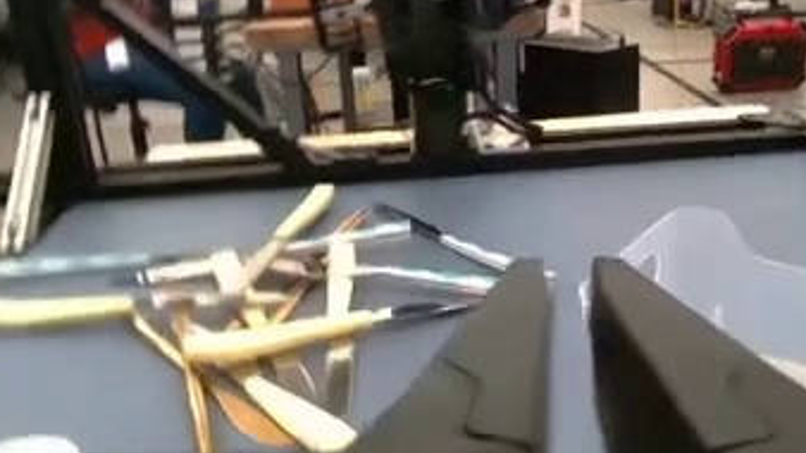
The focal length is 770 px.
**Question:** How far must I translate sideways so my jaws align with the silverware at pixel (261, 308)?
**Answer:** left: 15.7 cm

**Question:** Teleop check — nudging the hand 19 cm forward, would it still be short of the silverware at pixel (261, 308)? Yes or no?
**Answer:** yes

